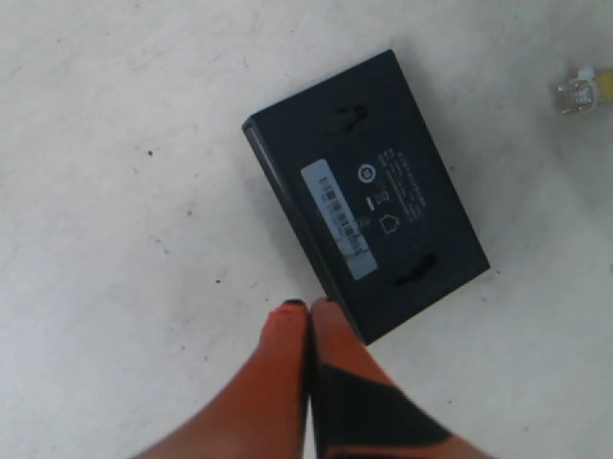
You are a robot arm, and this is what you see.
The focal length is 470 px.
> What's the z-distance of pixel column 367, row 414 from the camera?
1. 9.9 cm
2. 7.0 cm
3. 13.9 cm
2. 7.0 cm
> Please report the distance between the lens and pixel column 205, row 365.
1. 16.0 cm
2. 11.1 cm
1. 16.0 cm
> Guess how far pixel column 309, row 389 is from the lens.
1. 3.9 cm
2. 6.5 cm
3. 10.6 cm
3. 10.6 cm
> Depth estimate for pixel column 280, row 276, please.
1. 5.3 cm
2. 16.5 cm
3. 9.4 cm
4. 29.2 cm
2. 16.5 cm
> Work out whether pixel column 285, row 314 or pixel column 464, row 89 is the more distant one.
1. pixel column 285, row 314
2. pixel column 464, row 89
2. pixel column 464, row 89
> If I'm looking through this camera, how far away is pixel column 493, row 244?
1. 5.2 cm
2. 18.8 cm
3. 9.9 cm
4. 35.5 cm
2. 18.8 cm
